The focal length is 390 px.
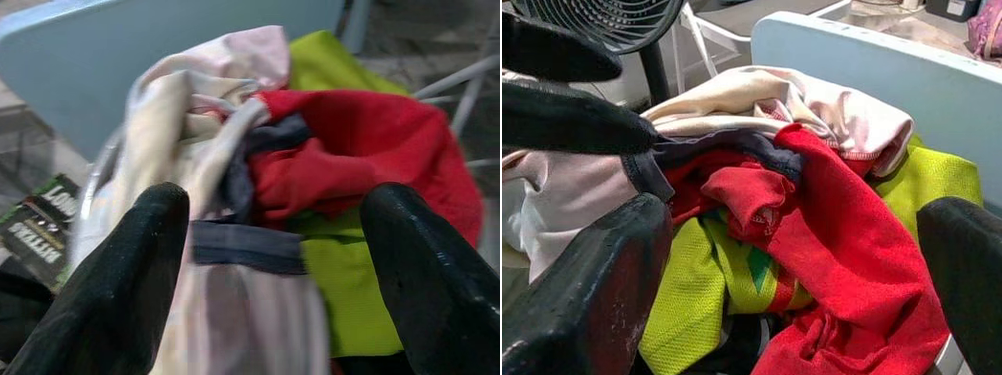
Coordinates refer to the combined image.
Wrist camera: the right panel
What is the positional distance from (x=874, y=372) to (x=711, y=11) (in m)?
1.00

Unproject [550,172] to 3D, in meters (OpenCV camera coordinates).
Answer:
(-0.123, -0.009, 0.238)

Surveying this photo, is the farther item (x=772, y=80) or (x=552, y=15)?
(x=552, y=15)

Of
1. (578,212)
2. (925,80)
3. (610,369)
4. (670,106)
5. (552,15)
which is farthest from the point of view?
(552,15)

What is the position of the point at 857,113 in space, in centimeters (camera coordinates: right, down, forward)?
(8.9, -6.2, 32.0)

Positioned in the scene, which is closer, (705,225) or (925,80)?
(705,225)

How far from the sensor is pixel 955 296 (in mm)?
83

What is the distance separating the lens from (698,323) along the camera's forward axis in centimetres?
22.7

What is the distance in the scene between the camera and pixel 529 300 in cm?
6.1

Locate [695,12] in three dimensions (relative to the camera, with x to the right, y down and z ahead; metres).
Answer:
(-0.149, -0.461, 1.021)

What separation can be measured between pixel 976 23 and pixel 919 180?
1543 mm

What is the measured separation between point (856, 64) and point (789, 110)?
0.14m

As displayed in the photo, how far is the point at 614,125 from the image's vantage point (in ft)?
0.54

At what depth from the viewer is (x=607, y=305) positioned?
0.07 m

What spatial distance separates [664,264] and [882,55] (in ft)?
1.18

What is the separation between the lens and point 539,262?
252 mm

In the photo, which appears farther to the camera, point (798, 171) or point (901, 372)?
point (798, 171)

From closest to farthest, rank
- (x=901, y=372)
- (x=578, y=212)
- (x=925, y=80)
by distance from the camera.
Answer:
(x=901, y=372)
(x=578, y=212)
(x=925, y=80)

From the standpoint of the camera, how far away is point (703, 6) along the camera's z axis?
1.04 meters

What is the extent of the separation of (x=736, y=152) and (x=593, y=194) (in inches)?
3.98

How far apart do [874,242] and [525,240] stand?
0.740ft

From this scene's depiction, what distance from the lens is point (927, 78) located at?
1.210 feet

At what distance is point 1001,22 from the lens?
140.7 cm
